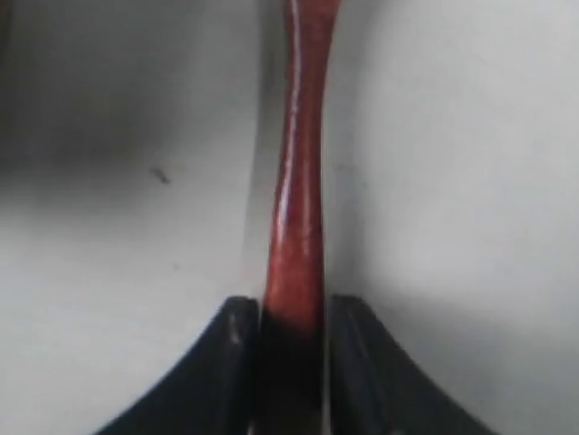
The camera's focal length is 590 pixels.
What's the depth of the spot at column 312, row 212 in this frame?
The camera is 115 millimetres from the spot at column 312, row 212.
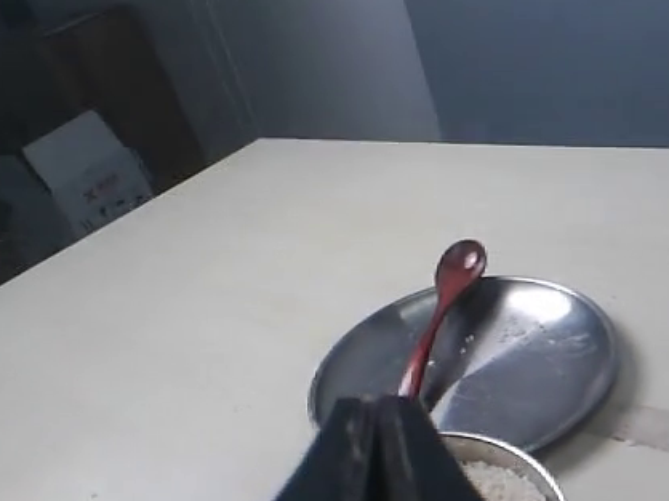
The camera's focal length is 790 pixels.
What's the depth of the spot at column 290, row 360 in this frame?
The camera is 611 millimetres from the spot at column 290, row 360.
